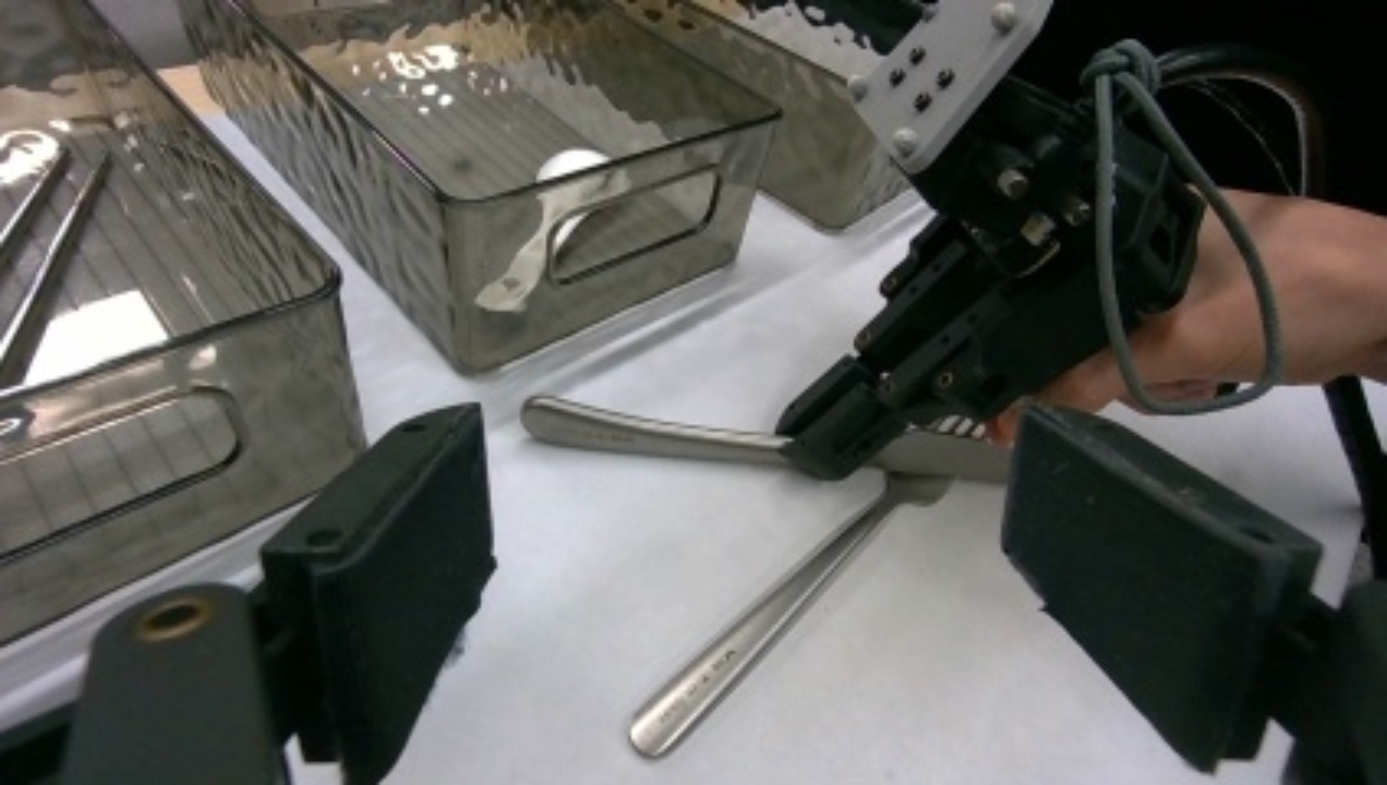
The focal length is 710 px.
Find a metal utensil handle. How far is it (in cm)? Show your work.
Location: (564, 423)
Opposite edges: (521, 415), (785, 461)
Size in the image = sqrt((785 - 521)^2 + (461 - 415)^2) = 268 px
True size ≈ 9.6 cm
Depth = focal length * true size / size in the image = 710 * 9.6 / 268 = 25.4 cm
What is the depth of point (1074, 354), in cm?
19.3
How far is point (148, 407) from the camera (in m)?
0.16
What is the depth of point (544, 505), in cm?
23.5
